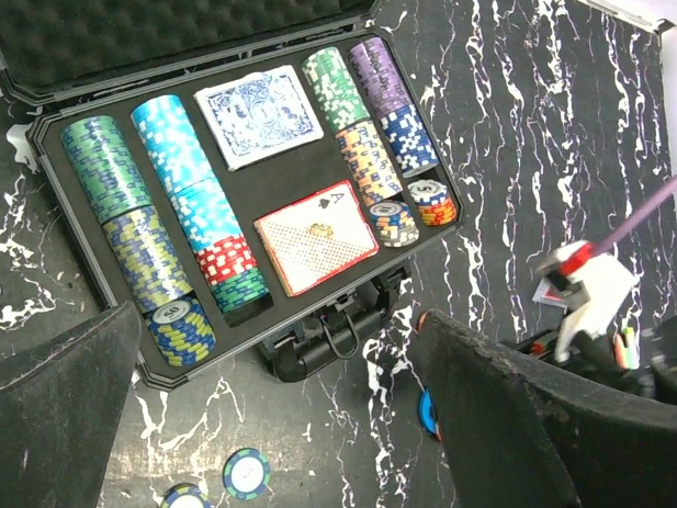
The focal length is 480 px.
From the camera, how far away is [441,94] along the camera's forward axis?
0.556 metres

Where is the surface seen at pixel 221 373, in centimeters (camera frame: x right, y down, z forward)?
(-9.8, 9.9, 38.5)

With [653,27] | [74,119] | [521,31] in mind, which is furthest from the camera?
[653,27]

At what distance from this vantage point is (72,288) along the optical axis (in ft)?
1.109

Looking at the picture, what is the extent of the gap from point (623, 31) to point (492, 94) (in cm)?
32.2

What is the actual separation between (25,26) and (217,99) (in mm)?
135

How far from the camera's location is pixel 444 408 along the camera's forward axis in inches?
5.09

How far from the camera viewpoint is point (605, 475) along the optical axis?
0.068m

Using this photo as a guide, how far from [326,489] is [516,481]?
369mm

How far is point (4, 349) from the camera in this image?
31.0 centimetres

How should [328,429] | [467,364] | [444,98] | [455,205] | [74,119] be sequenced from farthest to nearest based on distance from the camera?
[444,98]
[455,205]
[328,429]
[74,119]
[467,364]

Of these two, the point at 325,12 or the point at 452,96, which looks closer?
the point at 325,12

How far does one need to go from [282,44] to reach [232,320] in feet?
0.783

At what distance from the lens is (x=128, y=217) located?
303 mm

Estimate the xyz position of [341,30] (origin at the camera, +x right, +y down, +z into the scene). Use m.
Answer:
(0.002, -0.205, 0.437)

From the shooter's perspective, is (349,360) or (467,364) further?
(349,360)

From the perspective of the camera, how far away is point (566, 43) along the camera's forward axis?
2.252ft

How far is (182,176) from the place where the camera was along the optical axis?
32.6 cm

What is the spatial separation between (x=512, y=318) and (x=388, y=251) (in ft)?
0.710

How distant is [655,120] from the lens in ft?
2.510

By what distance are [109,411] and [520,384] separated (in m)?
0.098

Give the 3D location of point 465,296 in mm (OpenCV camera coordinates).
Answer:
(135, 46, 529)
